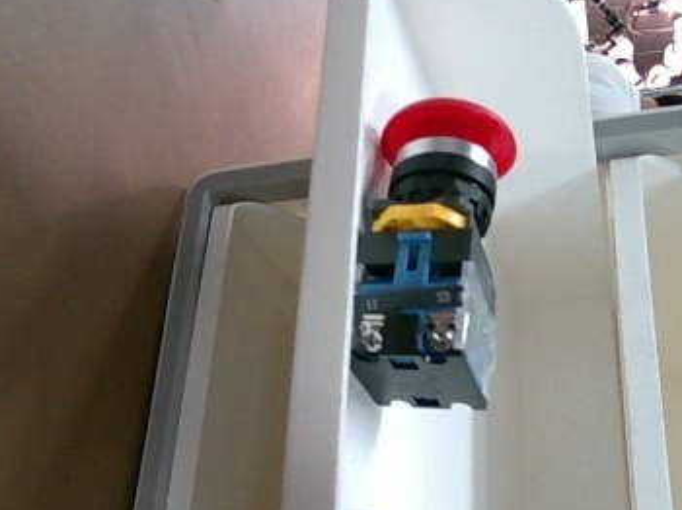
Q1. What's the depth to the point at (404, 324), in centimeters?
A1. 19.0 centimeters.

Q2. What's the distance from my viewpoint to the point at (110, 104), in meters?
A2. 0.337 meters.

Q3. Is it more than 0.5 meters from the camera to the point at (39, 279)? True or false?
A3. False.

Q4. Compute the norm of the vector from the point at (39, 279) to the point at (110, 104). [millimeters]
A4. 93 millimeters.

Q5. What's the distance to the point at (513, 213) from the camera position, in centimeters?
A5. 34.4 centimeters.

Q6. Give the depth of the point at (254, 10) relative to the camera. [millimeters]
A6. 492 millimeters.

